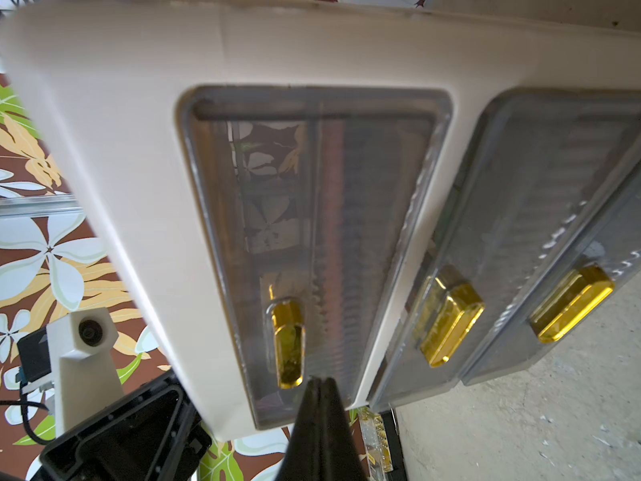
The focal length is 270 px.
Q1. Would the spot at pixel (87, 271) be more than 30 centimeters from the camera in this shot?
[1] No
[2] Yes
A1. 2

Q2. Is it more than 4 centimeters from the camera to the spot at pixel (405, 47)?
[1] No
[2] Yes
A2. 2

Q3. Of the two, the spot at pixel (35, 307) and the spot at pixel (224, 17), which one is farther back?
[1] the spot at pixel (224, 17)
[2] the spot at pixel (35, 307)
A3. 2

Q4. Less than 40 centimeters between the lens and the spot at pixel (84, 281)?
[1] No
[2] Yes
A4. 1

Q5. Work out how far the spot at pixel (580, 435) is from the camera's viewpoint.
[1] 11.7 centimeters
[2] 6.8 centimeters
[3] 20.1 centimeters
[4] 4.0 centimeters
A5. 3

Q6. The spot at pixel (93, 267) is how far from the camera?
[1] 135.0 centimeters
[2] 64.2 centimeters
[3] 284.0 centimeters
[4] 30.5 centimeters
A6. 2

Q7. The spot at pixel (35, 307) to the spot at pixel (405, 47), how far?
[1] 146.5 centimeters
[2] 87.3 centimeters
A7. 2

